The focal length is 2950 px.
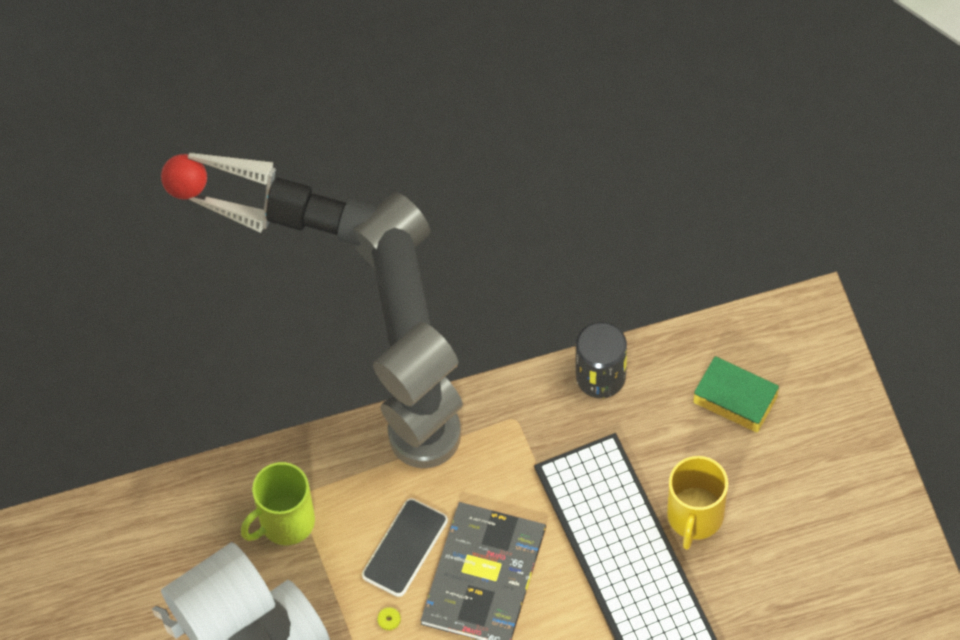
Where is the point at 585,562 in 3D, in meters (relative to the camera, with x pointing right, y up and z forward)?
(0.150, -0.345, 4.193)

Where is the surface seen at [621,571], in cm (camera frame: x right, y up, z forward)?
(20.1, -35.7, 418.2)

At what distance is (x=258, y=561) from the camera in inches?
166.34

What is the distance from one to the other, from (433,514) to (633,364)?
379 millimetres

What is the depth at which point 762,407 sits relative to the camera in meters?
4.274

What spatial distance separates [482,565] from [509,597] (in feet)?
0.204

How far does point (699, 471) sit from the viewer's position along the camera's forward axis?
420.1 centimetres

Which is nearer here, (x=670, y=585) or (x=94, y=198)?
(x=670, y=585)

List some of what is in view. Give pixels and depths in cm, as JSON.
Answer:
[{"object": "keyboard", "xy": [622, 544], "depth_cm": 420.4}, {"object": "gear", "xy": [391, 623], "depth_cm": 416.7}]

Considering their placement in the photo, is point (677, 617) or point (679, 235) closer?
point (677, 617)

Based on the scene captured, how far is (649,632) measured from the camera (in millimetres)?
4142

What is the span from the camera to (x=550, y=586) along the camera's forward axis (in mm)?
4193

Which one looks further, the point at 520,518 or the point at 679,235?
the point at 679,235

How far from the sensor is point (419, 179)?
17.474 ft

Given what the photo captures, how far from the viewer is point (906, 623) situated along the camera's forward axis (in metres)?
4.153

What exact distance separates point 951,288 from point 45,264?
5.277ft

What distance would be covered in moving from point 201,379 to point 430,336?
116.2 cm

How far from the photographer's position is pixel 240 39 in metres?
5.474
